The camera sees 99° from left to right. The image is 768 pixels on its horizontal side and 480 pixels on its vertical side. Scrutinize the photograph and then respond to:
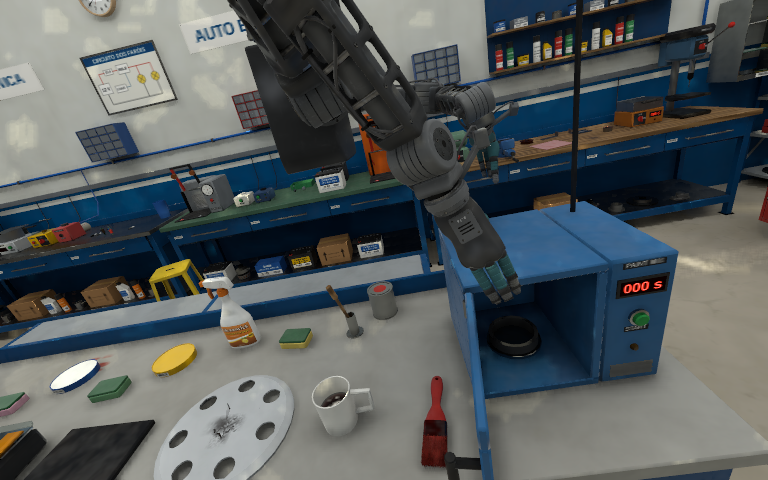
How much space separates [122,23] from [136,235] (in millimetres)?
1902

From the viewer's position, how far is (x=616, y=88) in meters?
3.15

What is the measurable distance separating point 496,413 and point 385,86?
0.72 meters

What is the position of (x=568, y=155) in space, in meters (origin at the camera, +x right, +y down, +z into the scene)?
(1.545, -0.707, 2.741)

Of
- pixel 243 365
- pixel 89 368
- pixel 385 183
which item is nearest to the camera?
pixel 243 365

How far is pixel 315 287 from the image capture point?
1421mm

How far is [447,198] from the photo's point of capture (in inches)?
17.28

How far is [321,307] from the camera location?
49.33 inches

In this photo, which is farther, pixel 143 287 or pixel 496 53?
pixel 143 287

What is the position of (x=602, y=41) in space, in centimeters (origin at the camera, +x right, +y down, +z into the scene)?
(194.1, -176.3, 290.8)

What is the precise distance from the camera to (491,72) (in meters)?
3.03

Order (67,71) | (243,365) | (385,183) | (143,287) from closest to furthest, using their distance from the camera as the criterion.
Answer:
1. (243,365)
2. (385,183)
3. (67,71)
4. (143,287)

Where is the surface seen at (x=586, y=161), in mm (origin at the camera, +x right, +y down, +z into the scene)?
(1708, -662, 2761)

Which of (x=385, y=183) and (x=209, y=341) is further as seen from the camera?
(x=385, y=183)

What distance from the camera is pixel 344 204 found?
291.3cm

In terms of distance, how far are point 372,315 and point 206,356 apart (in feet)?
1.94

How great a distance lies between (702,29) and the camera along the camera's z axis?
2555mm

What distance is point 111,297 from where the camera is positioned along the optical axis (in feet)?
11.17

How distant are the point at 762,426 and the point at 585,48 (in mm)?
2923

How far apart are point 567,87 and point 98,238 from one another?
15.457 feet

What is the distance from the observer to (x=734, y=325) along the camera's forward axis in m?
1.88

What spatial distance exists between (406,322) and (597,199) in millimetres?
3202

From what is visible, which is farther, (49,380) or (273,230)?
(273,230)
